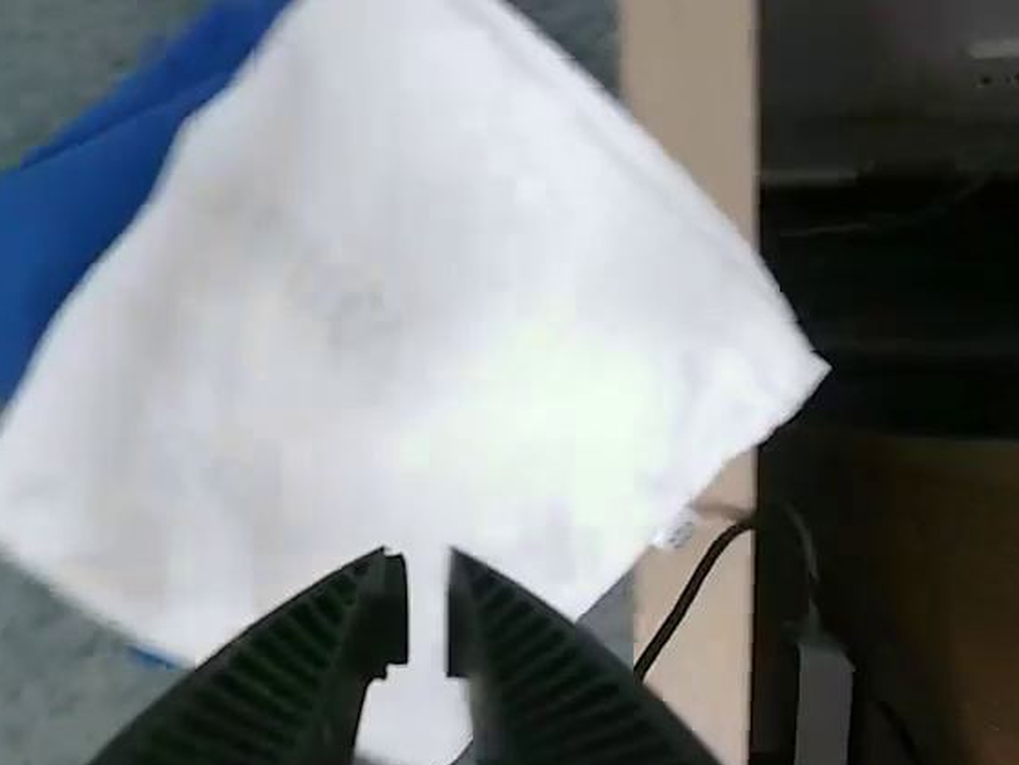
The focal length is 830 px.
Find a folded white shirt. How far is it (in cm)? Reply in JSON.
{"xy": [369, 349], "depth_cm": 25.1}
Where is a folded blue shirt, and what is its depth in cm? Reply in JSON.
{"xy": [41, 220], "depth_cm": 25.8}
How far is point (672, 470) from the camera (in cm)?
25.2
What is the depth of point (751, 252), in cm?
24.3
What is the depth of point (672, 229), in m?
0.242
